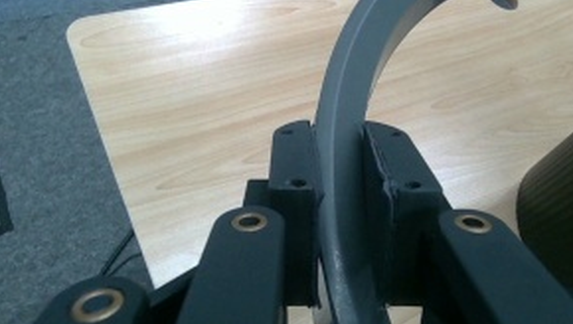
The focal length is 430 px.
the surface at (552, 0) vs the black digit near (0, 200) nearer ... the surface at (552, 0)
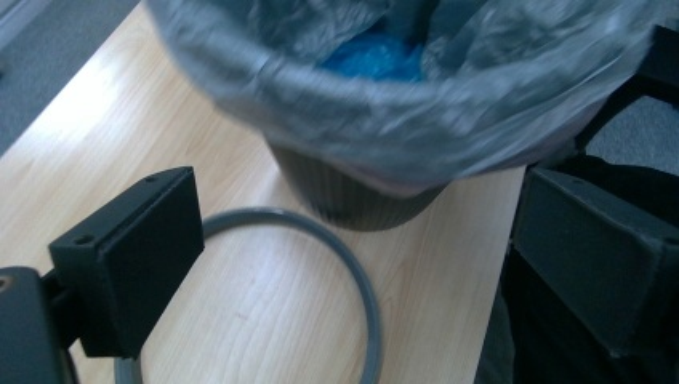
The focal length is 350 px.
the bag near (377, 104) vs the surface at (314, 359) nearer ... the bag near (377, 104)
